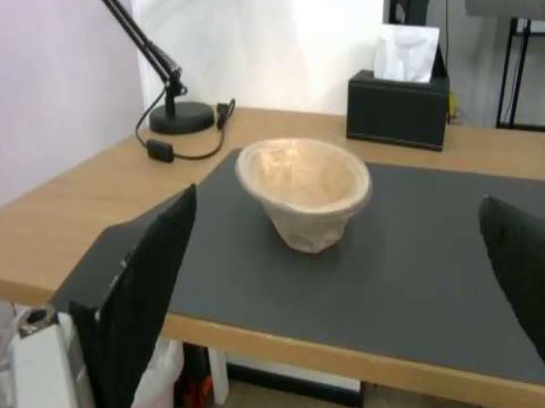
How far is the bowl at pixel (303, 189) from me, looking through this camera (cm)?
Estimated at 52.4 centimetres.

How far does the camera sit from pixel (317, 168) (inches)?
Approximately 20.5 inches.

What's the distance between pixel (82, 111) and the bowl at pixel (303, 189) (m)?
About 0.767 metres.

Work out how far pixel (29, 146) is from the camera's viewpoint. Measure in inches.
Pixel (29, 146) sits about 38.2 inches away.

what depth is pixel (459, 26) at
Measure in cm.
About 268.5 centimetres.

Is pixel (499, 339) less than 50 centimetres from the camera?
Yes.

